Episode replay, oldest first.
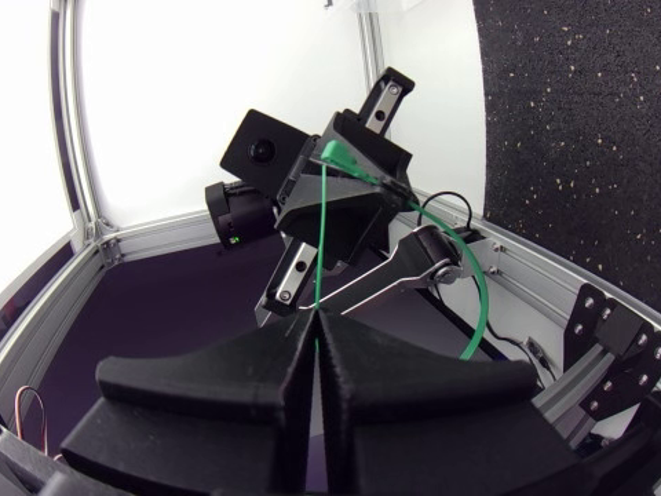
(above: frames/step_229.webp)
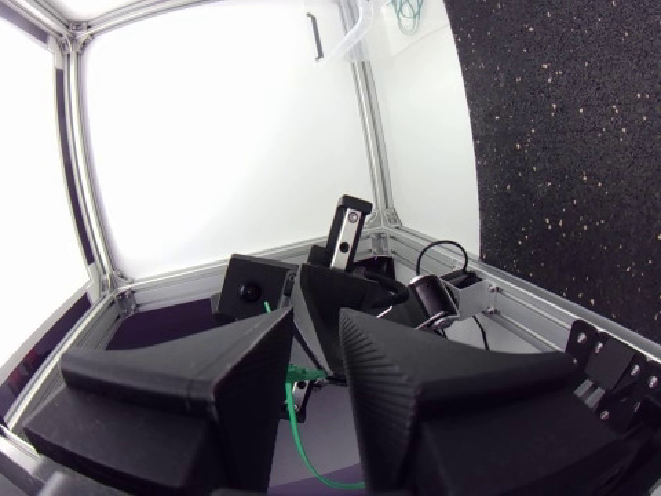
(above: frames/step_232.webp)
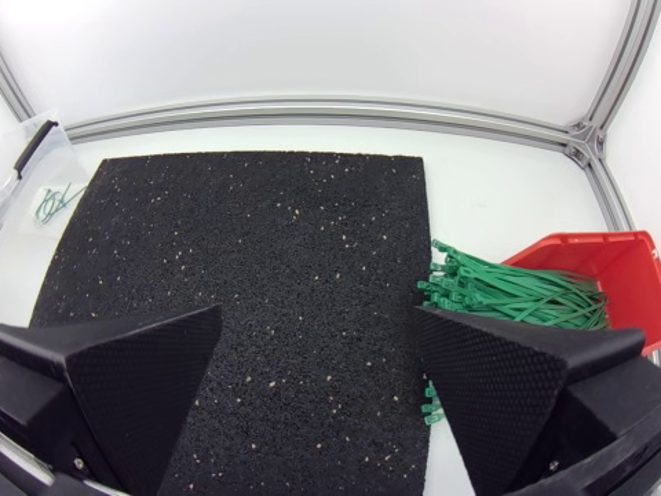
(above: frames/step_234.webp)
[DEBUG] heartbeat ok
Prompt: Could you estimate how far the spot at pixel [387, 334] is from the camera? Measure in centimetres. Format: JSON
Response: {"value_cm": 32.3}

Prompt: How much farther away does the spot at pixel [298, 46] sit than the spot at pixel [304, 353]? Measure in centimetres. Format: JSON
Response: {"value_cm": 10.2}

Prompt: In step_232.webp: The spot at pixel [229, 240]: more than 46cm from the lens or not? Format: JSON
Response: {"value": true}

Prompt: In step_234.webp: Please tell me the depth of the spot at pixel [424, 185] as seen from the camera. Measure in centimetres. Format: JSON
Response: {"value_cm": 41.8}

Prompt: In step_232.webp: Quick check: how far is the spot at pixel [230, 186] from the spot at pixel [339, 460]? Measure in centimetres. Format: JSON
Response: {"value_cm": 125.2}

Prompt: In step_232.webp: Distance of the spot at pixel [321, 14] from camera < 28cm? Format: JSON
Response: {"value": false}

